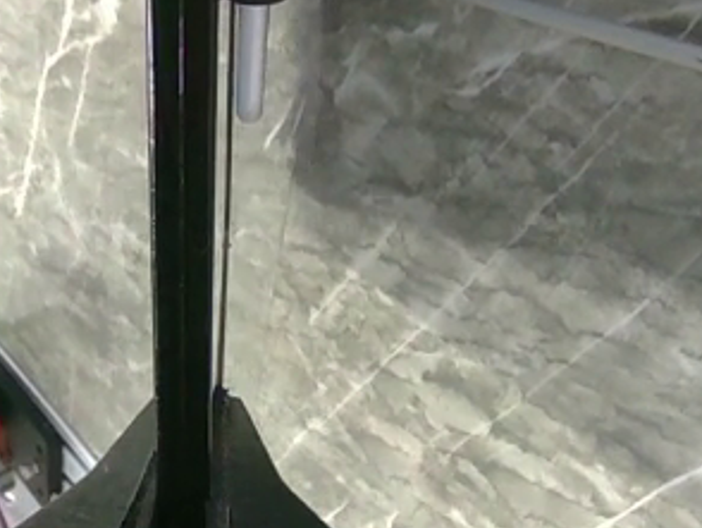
How far away from the viewer does point (x=471, y=144) sit, in m?
=> 0.257 m.
Estimate how far from the lens point (x=521, y=29) is. Answer in m.
=> 0.236 m.
Relative to point (x=237, y=519), how far back does point (x=579, y=77) sit, in m?
=> 0.138 m.
Of point (x=345, y=431) and point (x=115, y=490), which one is farther from the camera?
=> Point (x=345, y=431).
Depth estimate for point (x=151, y=433), please. Answer in m.
=> 0.118 m.
